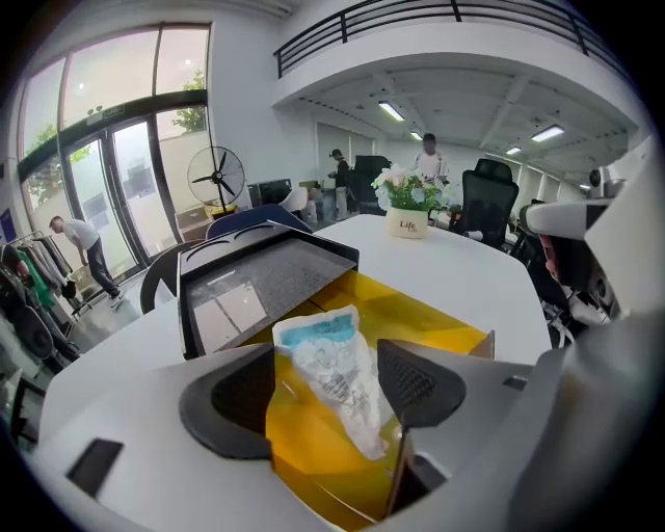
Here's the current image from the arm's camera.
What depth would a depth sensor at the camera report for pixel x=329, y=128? Around 3.34 m
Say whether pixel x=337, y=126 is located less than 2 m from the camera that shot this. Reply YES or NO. NO
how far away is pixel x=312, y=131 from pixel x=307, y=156 Around 0.65 m
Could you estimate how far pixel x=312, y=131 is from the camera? Around 3.02 m
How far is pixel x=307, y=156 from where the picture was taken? Around 3.22 m
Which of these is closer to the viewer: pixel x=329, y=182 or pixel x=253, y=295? Pixel x=253, y=295
